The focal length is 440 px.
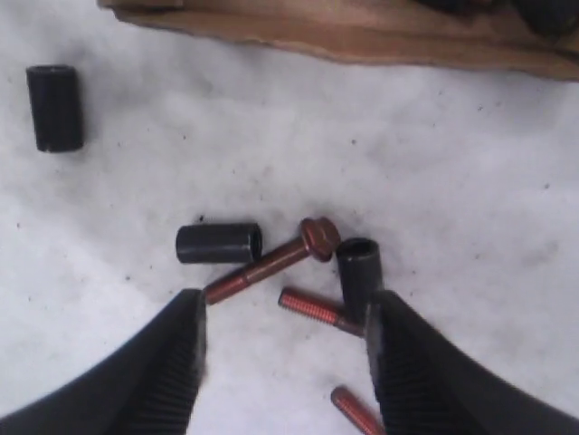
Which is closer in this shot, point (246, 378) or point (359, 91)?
point (359, 91)

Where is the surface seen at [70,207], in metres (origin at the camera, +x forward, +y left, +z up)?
(0.215, 0.106, -0.005)

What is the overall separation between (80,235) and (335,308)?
0.13m

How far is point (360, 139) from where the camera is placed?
0.588 feet

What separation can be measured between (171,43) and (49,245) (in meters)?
0.12

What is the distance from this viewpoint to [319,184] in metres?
0.19

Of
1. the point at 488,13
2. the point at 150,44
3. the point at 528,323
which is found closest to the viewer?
the point at 488,13

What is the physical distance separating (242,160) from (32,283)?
140mm

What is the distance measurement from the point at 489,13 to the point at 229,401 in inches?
8.97

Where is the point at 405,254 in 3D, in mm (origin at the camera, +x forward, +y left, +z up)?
(196, -51, -25)

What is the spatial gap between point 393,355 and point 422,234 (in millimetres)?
101

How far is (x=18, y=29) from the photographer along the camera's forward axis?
184mm

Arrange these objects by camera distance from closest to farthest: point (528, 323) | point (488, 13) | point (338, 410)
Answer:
point (488, 13)
point (528, 323)
point (338, 410)

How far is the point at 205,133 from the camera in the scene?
0.19 meters

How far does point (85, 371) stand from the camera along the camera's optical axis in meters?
0.26

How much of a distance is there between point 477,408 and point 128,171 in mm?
174

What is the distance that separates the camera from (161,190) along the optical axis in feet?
0.67

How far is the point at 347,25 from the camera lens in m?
0.16

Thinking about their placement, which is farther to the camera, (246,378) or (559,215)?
(246,378)

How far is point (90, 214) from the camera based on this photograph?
0.705ft

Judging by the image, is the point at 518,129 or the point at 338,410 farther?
the point at 338,410

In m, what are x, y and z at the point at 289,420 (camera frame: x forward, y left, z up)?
(0.250, 0.000, -0.125)

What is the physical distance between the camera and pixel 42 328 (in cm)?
25.1
